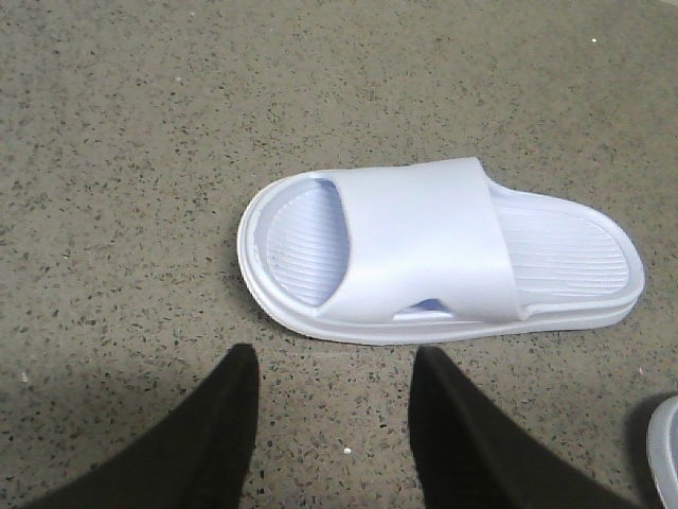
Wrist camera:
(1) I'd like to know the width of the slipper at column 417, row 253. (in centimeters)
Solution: 9.2cm
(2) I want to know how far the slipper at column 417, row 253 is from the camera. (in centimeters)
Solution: 24.2cm
